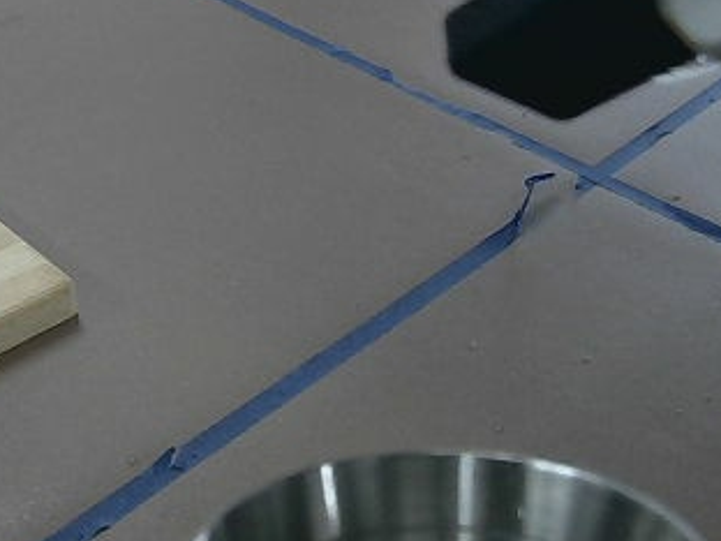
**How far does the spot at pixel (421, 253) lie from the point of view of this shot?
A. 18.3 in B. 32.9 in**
A. 18.3 in

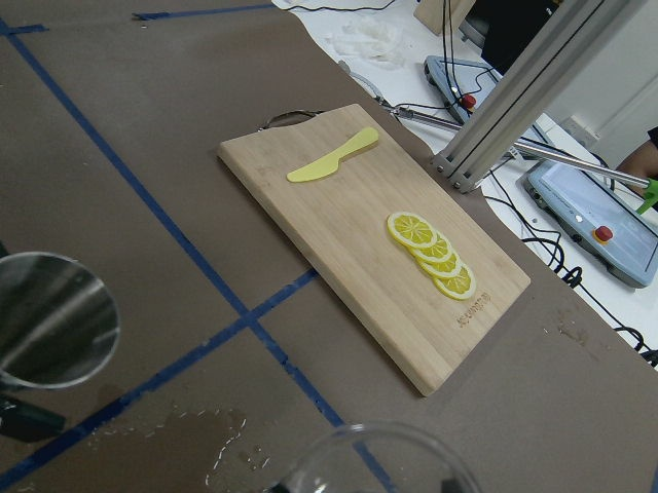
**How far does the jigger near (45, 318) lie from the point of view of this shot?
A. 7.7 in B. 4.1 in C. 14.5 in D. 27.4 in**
A. 7.7 in

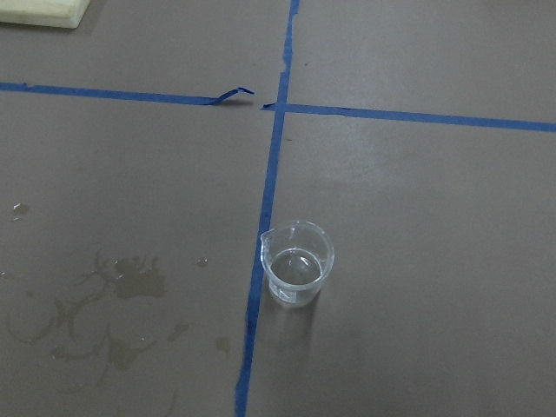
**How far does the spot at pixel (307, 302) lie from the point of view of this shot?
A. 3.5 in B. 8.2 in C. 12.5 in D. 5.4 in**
C. 12.5 in

